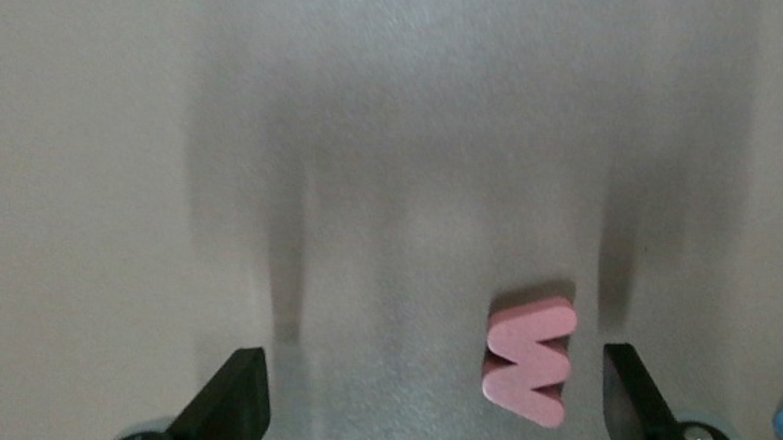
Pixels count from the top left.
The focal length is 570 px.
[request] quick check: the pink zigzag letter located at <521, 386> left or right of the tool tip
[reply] Right.
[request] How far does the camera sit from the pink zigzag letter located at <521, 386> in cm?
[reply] 16.2 centimetres.
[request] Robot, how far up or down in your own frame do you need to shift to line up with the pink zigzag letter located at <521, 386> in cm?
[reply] 0.8 centimetres down.
